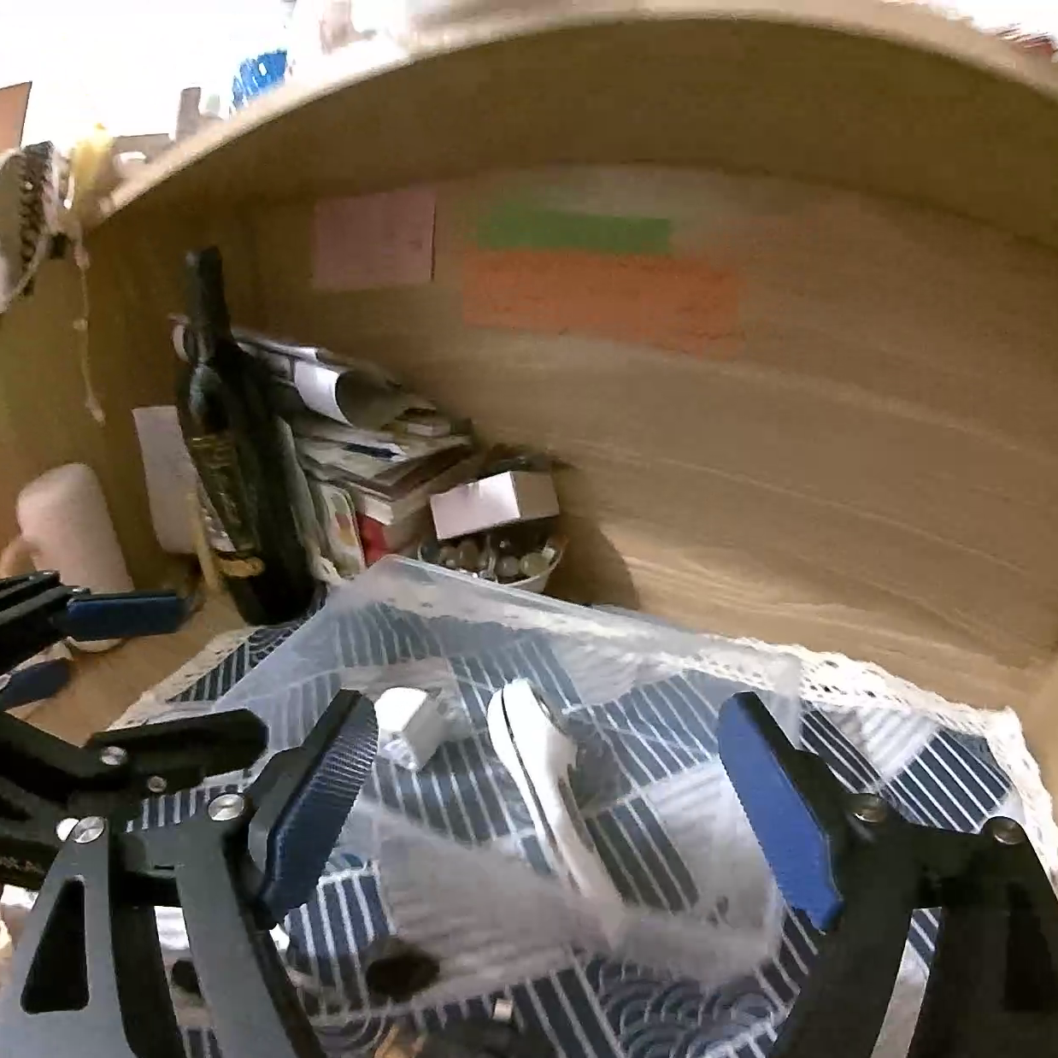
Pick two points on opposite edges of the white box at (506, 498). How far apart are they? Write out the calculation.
True size ≈ 9.4 cm
Edges: (433, 515), (554, 488)
Size in the image = √((554 − 433)² + (515 − 488)²) = 124 px
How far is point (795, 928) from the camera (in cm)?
19.1
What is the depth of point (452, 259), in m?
0.357
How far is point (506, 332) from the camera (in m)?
0.371
